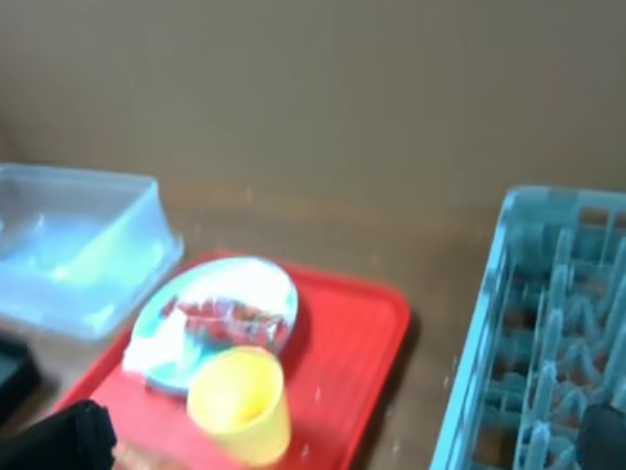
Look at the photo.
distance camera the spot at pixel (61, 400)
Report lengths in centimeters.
In this image, the depth of the spot at pixel (61, 400) is roughly 52.9 centimetres.

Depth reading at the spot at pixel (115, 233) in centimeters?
Looking through the camera, the spot at pixel (115, 233) is about 58.0 centimetres away.

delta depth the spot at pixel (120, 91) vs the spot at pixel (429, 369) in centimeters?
The difference in camera distance, the spot at pixel (120, 91) minus the spot at pixel (429, 369), is 30.0 centimetres.

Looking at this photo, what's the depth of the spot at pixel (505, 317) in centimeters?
In camera coordinates, the spot at pixel (505, 317) has a depth of 48.8 centimetres.

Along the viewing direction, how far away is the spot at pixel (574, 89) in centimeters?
In this image, the depth of the spot at pixel (574, 89) is roughly 48.4 centimetres.

